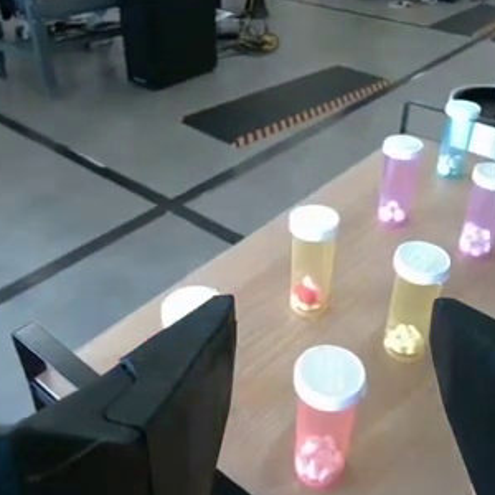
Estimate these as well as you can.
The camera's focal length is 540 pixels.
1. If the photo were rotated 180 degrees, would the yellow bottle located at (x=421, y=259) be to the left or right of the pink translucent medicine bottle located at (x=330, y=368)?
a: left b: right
a: left
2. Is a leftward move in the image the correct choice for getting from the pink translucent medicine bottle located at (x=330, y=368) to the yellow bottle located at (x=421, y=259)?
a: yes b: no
b: no
